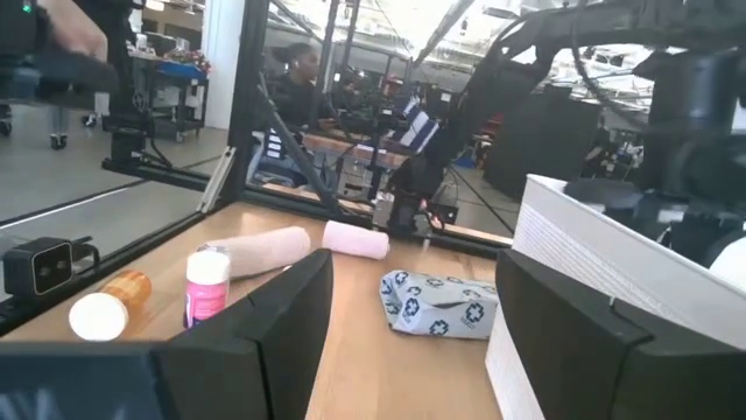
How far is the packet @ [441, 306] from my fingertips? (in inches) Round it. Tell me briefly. Around 14 inches to the packet @ [441, 306].
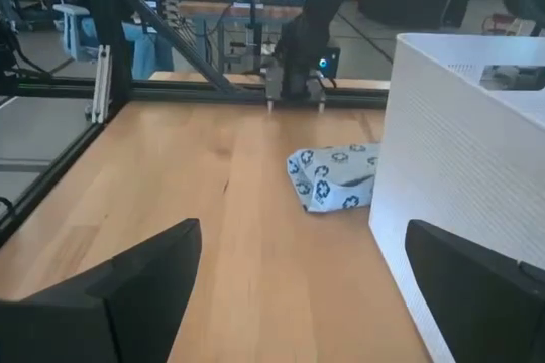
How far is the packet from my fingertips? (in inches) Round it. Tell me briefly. Around 12 inches to the packet.
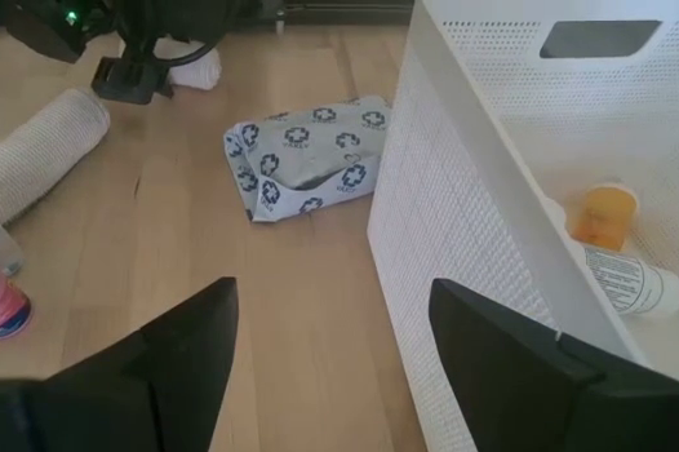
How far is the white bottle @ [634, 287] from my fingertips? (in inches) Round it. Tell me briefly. Around 13 inches to the white bottle @ [634, 287].
